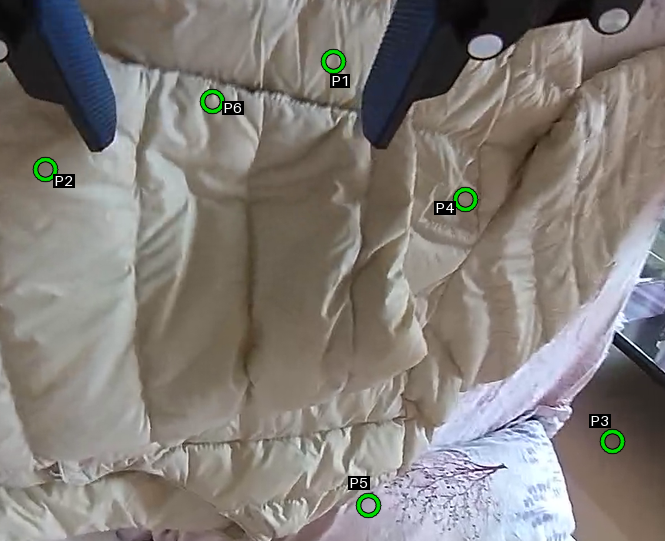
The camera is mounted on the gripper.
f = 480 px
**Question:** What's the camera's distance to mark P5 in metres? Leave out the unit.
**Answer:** 0.289

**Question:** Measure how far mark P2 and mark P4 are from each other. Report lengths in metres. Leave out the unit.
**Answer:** 0.165

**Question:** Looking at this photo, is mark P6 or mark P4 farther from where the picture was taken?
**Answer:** mark P4

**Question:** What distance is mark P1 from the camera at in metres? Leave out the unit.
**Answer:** 0.130

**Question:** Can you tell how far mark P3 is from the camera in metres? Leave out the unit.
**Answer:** 0.667

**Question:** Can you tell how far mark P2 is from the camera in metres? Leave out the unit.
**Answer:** 0.100

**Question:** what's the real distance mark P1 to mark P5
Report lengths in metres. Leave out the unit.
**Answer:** 0.272

